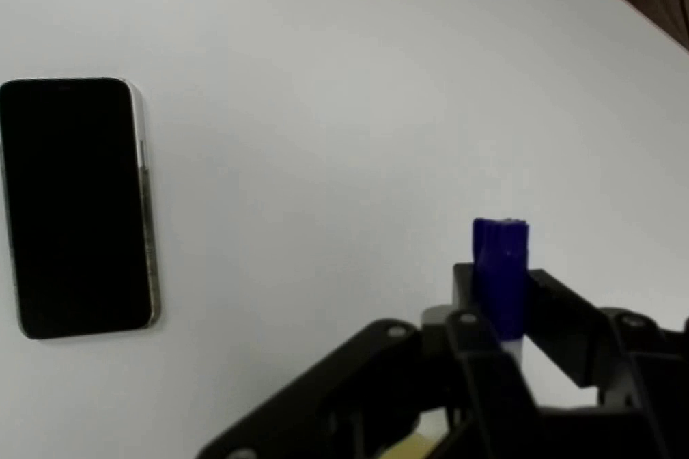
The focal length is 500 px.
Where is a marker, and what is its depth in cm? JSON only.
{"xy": [500, 279], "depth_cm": 15.7}
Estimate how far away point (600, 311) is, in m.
0.131
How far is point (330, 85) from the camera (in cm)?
31.4
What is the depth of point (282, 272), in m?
0.313
